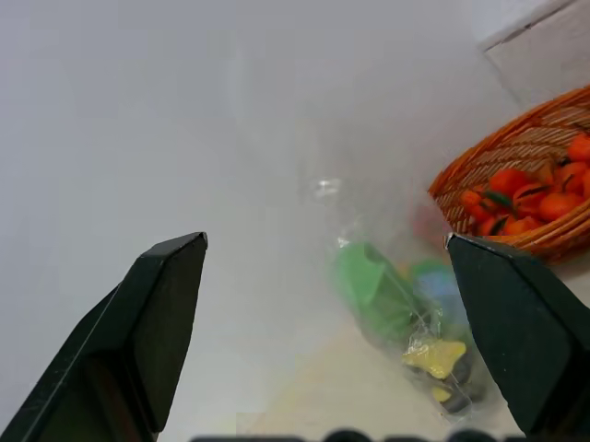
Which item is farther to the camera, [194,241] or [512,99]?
[512,99]

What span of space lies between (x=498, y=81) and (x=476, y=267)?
1.740 feet

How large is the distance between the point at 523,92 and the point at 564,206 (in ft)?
0.848

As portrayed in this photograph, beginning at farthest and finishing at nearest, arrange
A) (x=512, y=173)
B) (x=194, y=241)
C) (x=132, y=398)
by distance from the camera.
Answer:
(x=512, y=173) → (x=194, y=241) → (x=132, y=398)

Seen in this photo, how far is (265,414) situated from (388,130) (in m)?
0.431

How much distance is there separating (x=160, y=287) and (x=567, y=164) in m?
0.439

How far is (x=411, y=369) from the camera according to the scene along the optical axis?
0.909 feet

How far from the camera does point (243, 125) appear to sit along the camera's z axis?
0.483 metres

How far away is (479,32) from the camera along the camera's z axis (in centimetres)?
48.7

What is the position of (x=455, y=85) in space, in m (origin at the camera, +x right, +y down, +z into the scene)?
(0.231, -0.197, 0.524)

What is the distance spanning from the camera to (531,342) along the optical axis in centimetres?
6.9

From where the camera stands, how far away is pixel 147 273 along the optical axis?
71 millimetres

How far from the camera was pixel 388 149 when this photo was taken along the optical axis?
50.9 cm

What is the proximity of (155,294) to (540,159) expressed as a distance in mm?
515

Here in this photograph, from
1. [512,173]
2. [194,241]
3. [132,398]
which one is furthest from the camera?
[512,173]

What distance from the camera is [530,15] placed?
0.419 m

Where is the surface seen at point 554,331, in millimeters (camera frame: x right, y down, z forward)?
(45, 19, 63)

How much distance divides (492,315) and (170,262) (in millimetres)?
72

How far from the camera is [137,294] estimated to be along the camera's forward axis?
0.067 metres

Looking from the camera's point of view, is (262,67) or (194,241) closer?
(194,241)

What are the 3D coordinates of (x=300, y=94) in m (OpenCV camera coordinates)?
(0.006, -0.173, 0.497)

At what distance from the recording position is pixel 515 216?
359mm

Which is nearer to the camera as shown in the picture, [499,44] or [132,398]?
[132,398]
